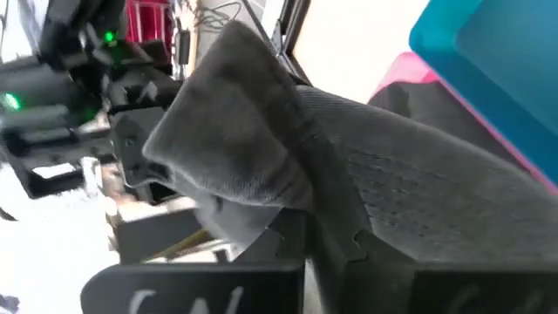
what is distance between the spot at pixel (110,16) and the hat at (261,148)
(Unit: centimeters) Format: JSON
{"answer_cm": 22.5}
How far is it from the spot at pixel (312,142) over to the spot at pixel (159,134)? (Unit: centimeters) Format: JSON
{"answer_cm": 5.2}
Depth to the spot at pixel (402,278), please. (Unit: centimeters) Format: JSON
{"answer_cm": 3.8}
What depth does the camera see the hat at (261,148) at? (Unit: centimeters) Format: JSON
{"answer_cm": 9.7}
